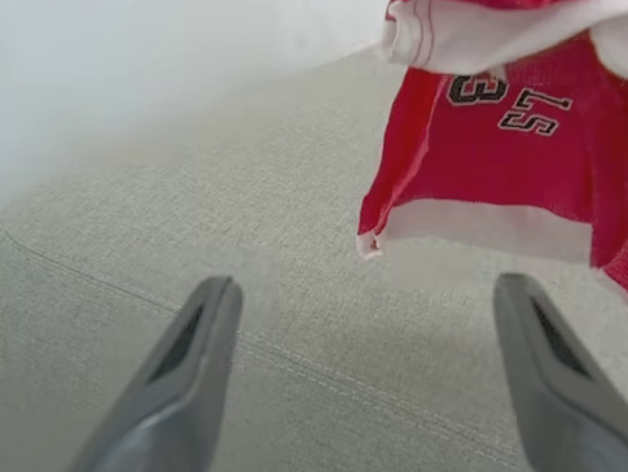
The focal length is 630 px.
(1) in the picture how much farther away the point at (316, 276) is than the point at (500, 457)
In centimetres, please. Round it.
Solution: 8 cm
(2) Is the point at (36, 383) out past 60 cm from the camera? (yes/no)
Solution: no
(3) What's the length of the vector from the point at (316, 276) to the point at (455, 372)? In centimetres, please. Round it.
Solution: 11 cm
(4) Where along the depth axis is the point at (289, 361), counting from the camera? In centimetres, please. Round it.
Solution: 37 cm
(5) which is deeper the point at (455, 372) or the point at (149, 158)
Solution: the point at (149, 158)
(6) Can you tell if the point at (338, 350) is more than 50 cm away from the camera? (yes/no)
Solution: no
